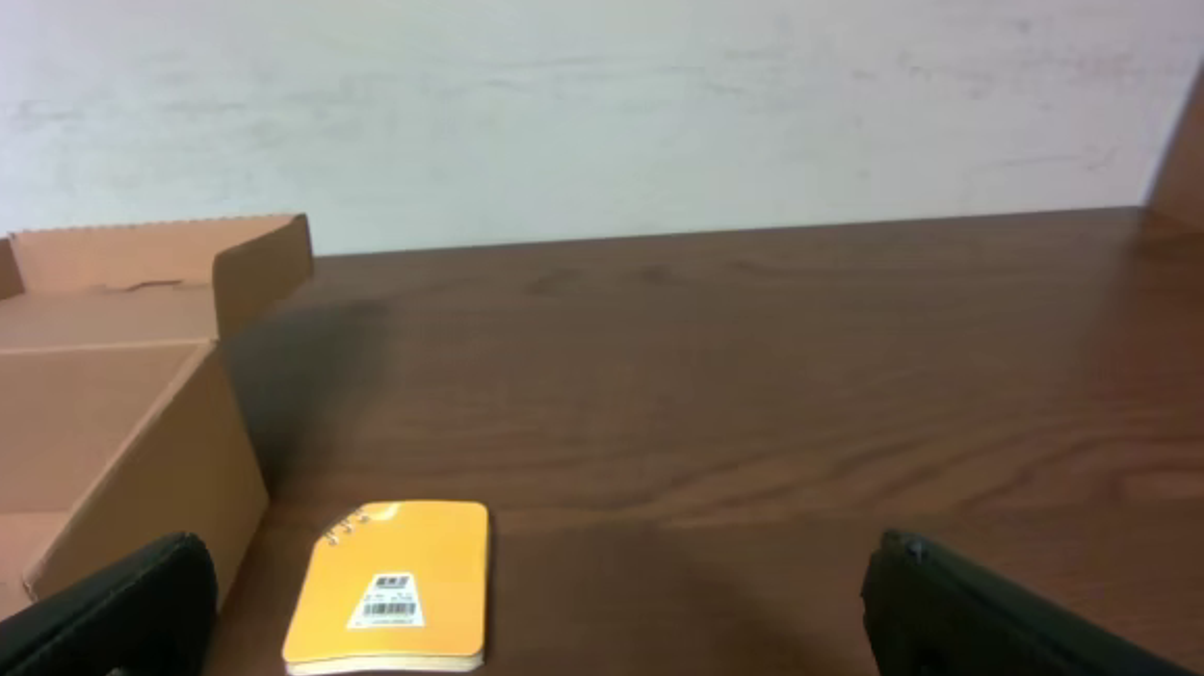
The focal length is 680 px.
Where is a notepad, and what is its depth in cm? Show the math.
Pixel: (394, 598)
Edge pixels: (302, 588), (485, 588)
Size in pixels = 485 - 302 = 183 px
True size ~ 7.9 cm
Depth = focal length * true size / size in pixels = 680 * 7.9 / 183 = 29.4 cm
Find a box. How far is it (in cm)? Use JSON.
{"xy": [65, 448], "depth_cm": 33.0}
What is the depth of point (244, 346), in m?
0.493
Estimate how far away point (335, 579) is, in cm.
29.0
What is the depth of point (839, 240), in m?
0.580
